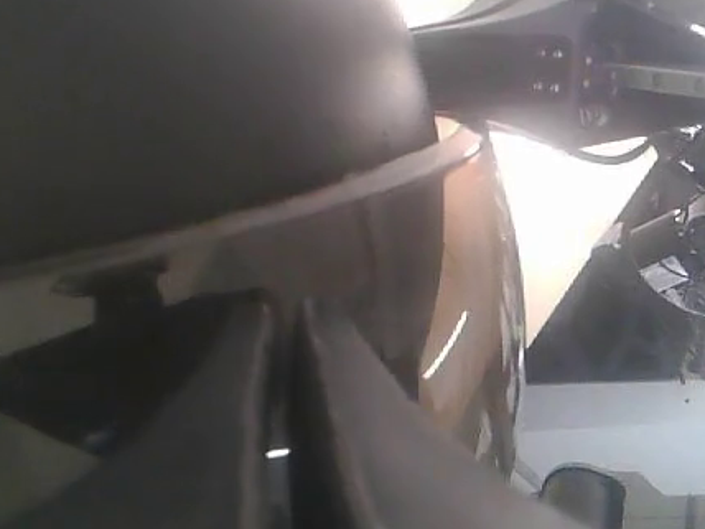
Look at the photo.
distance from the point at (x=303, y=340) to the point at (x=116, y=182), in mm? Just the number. 39
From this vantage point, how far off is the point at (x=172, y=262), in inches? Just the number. 4.8
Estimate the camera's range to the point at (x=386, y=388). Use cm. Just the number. 9.3
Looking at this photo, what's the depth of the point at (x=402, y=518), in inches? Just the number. 2.6
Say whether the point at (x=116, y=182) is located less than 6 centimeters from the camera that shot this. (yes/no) No.
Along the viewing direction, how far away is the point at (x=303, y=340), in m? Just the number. 0.109
